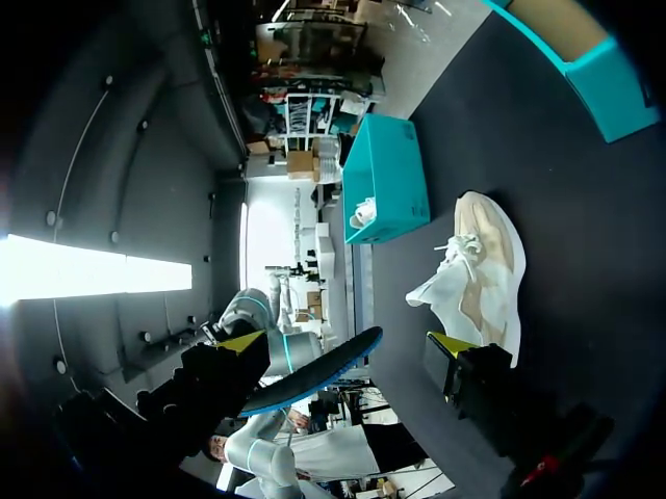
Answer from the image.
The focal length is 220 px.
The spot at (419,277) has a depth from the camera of 0.55m.
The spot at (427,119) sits 0.44m from the camera.
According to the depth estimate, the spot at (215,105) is 2.62m from the camera.
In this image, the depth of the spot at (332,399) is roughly 2.11m.
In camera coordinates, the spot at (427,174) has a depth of 0.48m.
